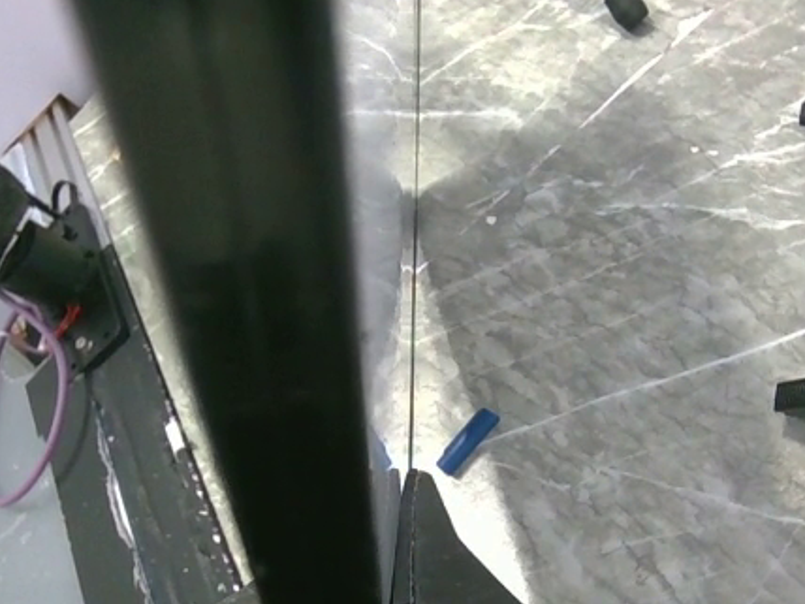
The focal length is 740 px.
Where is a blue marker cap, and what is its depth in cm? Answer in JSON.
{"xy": [478, 428], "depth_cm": 40.1}
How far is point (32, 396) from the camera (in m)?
0.624
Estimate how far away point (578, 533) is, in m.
0.357
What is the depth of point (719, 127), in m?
0.399
